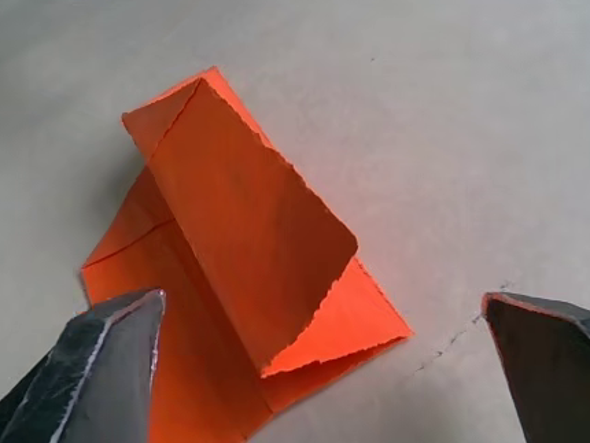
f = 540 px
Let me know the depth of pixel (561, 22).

7 inches

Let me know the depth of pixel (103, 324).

3 inches

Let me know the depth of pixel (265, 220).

5 inches

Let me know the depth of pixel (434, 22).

7 inches

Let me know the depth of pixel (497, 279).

5 inches

